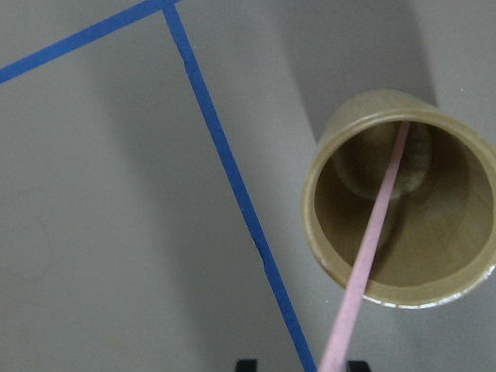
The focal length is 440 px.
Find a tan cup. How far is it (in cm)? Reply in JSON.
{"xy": [449, 224], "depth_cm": 21.1}
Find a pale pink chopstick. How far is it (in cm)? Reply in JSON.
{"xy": [344, 334], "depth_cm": 15.2}
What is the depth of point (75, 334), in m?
0.367
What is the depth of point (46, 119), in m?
0.331
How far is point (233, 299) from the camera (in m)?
0.333
